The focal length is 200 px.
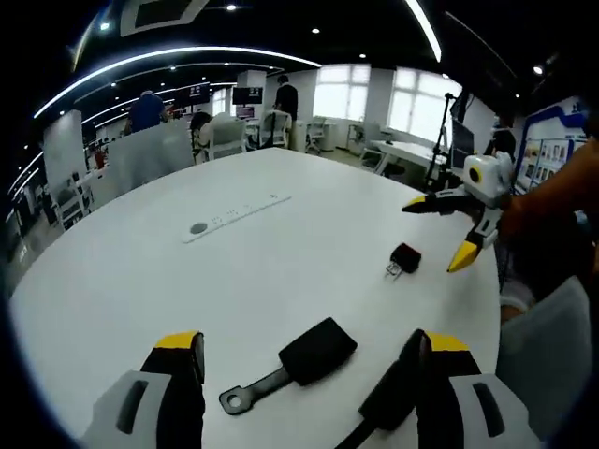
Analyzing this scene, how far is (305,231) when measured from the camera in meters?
0.399

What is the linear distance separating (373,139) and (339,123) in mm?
2617

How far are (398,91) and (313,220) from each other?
448.1cm

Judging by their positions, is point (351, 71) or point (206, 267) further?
point (351, 71)

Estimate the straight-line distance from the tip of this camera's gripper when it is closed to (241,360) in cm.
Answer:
13.5

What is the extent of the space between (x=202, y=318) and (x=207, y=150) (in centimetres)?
227.5

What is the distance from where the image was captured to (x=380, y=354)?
0.659 ft

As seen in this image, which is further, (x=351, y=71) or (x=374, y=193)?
(x=351, y=71)

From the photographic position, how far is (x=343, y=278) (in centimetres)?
30.4

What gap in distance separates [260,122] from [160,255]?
262.1 centimetres

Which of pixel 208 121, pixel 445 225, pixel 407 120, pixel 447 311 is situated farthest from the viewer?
pixel 407 120

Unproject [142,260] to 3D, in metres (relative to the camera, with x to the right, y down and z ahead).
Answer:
(-0.330, 0.043, 0.291)

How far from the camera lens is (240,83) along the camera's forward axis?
4201mm

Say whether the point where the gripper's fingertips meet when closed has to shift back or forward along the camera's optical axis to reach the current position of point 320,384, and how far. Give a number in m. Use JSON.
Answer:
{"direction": "forward", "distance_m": 0.056}

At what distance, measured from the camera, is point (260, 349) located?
0.202 m

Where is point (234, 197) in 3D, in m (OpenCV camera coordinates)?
(-0.205, -0.114, 0.515)

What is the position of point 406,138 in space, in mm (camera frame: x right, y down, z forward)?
(2070, -2112, 3425)

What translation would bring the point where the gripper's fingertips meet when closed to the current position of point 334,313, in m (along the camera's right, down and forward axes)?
(0.031, 0.042, 0.135)

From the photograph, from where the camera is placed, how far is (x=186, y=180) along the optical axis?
64.0 centimetres

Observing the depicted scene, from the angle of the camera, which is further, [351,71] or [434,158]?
[351,71]

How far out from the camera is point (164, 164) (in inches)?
28.05

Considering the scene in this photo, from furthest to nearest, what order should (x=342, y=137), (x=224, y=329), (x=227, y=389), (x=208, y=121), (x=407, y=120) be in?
(x=342, y=137) > (x=407, y=120) > (x=208, y=121) > (x=224, y=329) > (x=227, y=389)

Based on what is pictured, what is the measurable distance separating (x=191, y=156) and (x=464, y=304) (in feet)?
3.802

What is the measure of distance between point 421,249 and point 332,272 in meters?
0.215

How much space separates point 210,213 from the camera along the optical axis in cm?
43.9

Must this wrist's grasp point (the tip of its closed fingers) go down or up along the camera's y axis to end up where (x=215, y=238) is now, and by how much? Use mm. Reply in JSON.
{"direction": "up", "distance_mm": 58}

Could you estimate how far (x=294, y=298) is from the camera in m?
0.267
